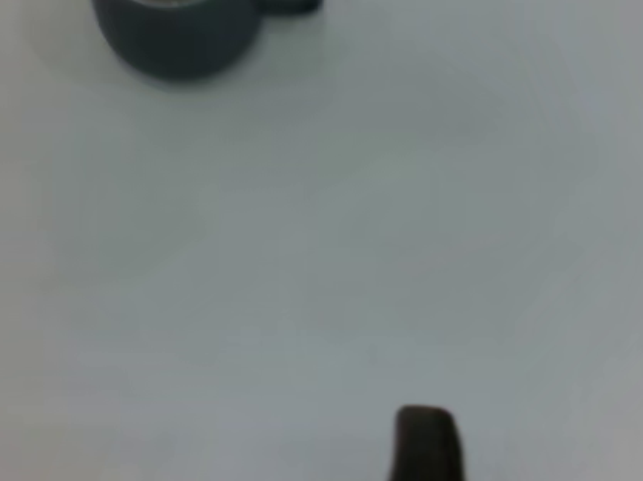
the surface at (545, 65) depth from viewpoint = 21.6 inches
the cup at (171, 16) depth (from camera) = 18.3 inches
depth at the surface at (518, 102) = 21.3 inches
lens-to-surface at (168, 131) distance = 20.6 inches
line length the cup at (171, 16) to the surface at (467, 250) = 7.9 inches
the surface at (124, 302) z distance from camera = 19.4 inches
distance from camera to the surface at (467, 250) = 20.2 inches
